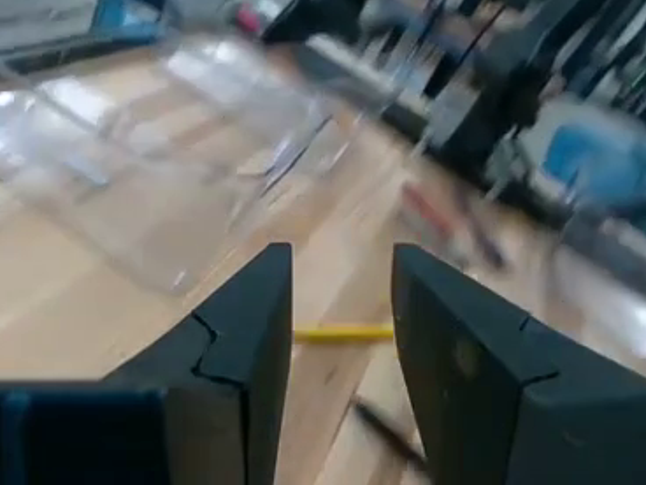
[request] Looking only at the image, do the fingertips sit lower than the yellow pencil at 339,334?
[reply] no
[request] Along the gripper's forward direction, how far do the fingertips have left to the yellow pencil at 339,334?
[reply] approximately 0.232 m
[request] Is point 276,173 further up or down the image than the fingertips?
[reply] up
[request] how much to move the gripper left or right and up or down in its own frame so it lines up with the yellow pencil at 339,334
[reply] right by 0.017 m, then down by 0.181 m
